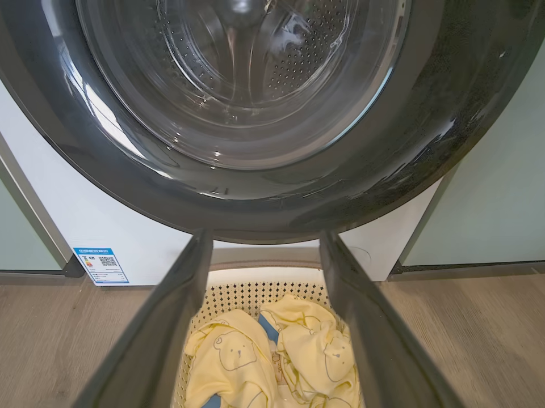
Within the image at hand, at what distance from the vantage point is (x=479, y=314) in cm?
57.2

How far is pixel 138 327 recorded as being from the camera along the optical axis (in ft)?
0.21

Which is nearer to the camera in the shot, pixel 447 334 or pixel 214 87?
pixel 214 87

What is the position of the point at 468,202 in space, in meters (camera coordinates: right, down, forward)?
(0.313, -0.003, 0.444)

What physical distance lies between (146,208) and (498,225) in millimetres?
582

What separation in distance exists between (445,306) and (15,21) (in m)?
0.79

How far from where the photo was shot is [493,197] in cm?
44.1

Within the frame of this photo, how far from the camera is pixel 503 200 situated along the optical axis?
1.471ft

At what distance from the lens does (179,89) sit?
32.9 centimetres

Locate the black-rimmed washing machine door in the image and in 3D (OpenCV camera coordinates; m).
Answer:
(417, 141), at (0.162, -0.069, 0.310)

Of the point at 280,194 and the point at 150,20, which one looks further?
the point at 280,194

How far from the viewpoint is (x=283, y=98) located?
341 millimetres

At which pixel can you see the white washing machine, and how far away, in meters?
[93,210], 0.415 meters

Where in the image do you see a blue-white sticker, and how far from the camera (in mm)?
[102, 266], 509 mm

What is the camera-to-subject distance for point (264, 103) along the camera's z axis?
345 mm

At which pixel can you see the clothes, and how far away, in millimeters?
(235, 357), 405 millimeters

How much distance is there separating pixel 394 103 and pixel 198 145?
23.3 centimetres

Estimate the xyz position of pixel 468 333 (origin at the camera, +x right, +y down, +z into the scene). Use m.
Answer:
(0.380, 0.253, 0.538)

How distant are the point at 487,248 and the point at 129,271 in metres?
0.69

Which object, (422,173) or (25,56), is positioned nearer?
(25,56)

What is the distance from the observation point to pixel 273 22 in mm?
291
